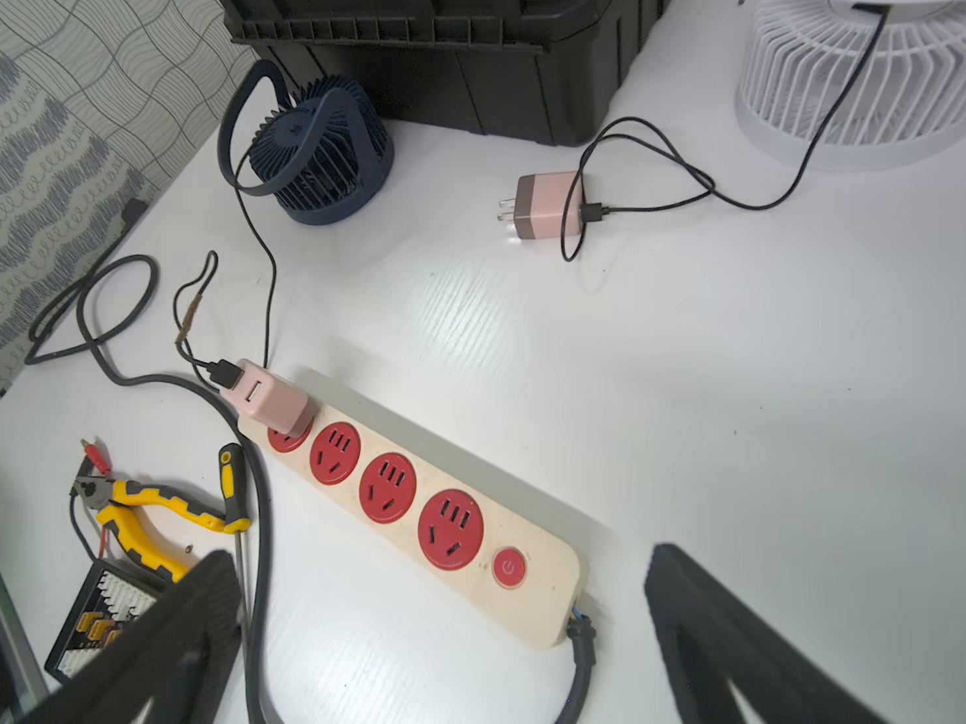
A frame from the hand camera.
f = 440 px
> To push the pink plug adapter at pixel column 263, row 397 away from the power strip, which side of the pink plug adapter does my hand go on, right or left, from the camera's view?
right
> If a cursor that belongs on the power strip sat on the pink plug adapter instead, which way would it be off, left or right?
left
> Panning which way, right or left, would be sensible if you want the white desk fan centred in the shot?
right
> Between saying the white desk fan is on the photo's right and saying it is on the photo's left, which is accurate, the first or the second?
the first
